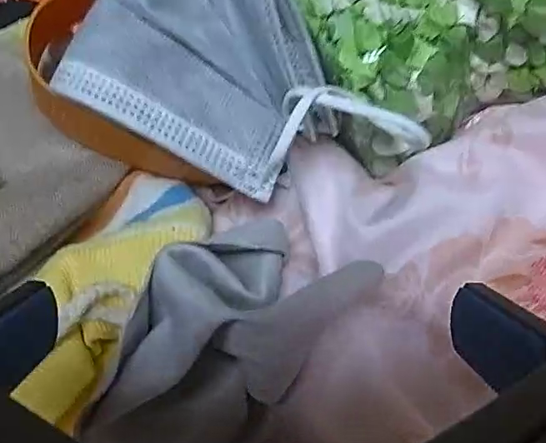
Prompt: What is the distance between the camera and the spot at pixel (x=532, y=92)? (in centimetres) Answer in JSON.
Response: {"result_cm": 22.9}

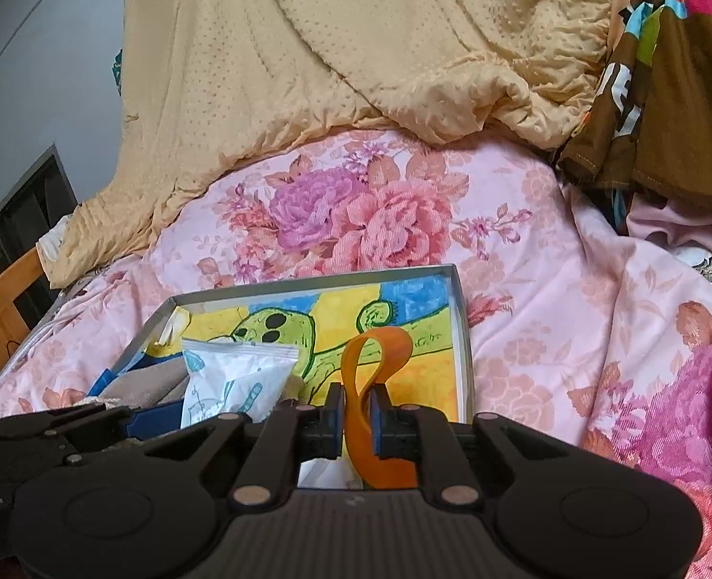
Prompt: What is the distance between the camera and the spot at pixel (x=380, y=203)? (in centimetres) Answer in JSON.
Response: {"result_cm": 42.5}

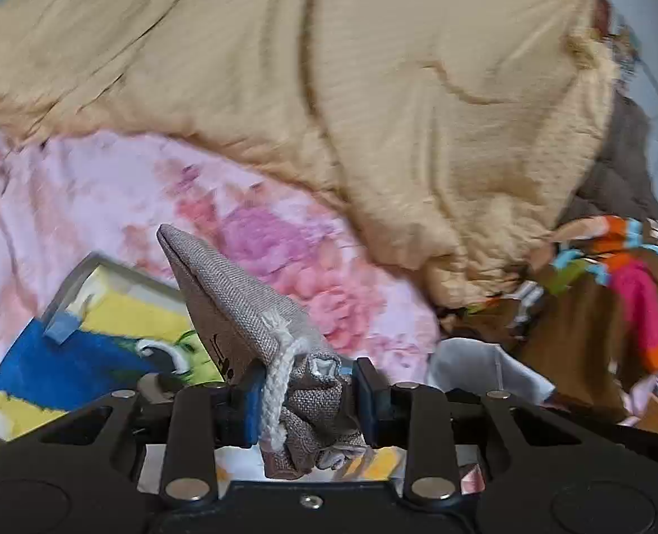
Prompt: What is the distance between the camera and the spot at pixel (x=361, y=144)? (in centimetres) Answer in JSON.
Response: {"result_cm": 68.7}

